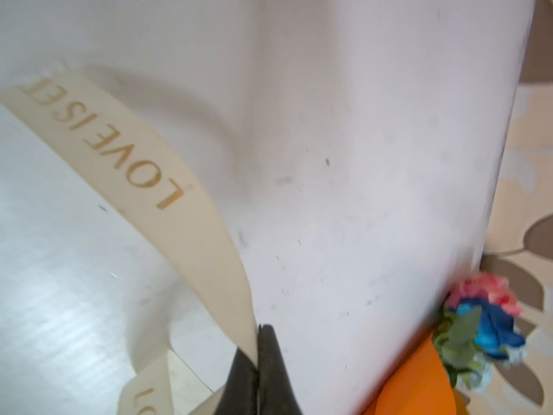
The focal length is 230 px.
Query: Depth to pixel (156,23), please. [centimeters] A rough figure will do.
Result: 10 centimeters.
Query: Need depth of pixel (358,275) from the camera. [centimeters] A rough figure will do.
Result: Maybe 24 centimeters.
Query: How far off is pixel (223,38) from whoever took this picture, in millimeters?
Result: Estimated at 115 millimeters.
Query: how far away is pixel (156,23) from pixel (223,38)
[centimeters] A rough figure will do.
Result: Somewhere around 3 centimeters.
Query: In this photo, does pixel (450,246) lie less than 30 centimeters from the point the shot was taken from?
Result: no
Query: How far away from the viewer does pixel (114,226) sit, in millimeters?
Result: It's about 110 millimeters away.
